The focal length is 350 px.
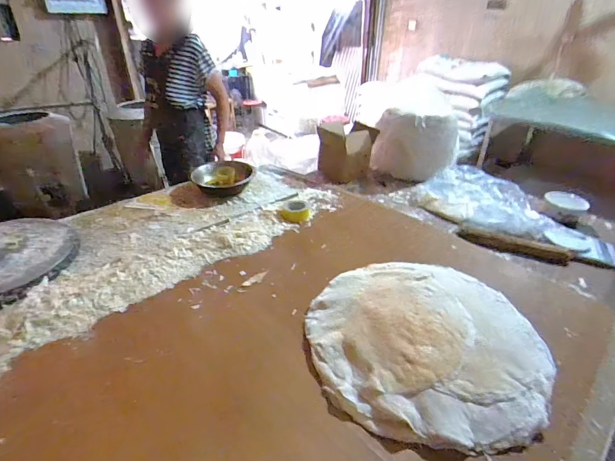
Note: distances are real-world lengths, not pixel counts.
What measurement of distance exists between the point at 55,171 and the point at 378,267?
2.070m

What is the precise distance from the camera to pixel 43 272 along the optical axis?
95.7 cm

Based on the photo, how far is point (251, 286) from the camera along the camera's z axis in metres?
0.978

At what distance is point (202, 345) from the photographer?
2.604ft

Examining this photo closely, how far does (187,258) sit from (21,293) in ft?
1.358

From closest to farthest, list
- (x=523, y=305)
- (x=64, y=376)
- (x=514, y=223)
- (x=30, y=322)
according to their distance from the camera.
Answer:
(x=64, y=376) → (x=30, y=322) → (x=523, y=305) → (x=514, y=223)

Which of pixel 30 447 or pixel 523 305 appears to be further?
pixel 523 305

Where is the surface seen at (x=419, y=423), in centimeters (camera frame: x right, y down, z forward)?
(20.2, 34.8, 63.6)

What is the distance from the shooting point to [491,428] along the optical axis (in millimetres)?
645

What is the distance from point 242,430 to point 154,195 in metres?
1.086

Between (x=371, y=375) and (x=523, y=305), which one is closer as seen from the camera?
(x=371, y=375)

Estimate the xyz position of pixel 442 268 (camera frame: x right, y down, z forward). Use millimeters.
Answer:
(384, 110, 1005)

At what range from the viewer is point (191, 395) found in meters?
0.691

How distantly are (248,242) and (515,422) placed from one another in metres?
0.817

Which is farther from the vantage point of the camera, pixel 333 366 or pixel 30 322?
pixel 30 322

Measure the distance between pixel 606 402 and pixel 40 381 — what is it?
1.160 m

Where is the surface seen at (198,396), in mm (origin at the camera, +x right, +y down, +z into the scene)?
(-213, 325, 688)

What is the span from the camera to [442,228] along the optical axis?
135.5cm

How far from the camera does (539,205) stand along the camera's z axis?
155.0cm

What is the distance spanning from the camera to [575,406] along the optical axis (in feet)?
2.296

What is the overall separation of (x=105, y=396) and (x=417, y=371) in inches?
24.25

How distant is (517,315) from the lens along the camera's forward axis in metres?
0.871

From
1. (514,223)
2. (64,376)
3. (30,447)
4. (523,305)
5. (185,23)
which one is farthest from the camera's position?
(185,23)
